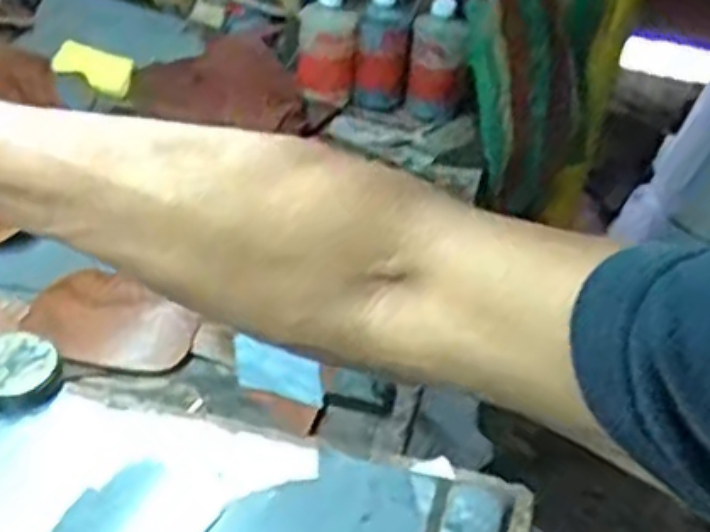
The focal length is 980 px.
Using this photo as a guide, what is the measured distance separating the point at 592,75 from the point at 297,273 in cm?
115.8

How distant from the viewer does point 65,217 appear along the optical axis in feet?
1.33

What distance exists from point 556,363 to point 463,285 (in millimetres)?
50

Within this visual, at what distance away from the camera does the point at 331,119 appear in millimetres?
1339

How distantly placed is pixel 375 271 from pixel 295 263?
31 millimetres

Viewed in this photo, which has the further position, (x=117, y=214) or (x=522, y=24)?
(x=522, y=24)

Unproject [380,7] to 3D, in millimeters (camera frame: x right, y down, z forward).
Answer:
(32, -329, 1278)

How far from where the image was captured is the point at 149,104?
1.34 meters

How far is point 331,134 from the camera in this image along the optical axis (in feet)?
4.35

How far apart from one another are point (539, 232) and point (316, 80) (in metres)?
1.00

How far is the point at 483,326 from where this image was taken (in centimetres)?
33.8

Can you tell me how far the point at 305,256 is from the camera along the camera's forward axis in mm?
376

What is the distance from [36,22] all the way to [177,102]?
25.2 cm

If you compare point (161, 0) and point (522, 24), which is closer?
point (522, 24)

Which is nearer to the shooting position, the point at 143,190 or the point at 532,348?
the point at 532,348

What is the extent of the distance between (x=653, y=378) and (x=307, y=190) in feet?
0.52

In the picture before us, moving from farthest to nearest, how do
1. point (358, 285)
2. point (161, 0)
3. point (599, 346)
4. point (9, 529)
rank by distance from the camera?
point (161, 0) > point (9, 529) > point (358, 285) > point (599, 346)

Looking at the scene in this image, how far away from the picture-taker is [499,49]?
48.85 inches

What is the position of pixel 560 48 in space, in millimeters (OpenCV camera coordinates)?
(274, -290, 1345)

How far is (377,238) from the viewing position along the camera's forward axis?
37.6cm

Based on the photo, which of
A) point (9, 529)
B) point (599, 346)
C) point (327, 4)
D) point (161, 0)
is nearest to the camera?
point (599, 346)

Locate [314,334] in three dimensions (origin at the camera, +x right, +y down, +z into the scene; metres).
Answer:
(-0.017, 0.028, 0.394)

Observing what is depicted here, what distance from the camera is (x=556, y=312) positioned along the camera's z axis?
316 mm
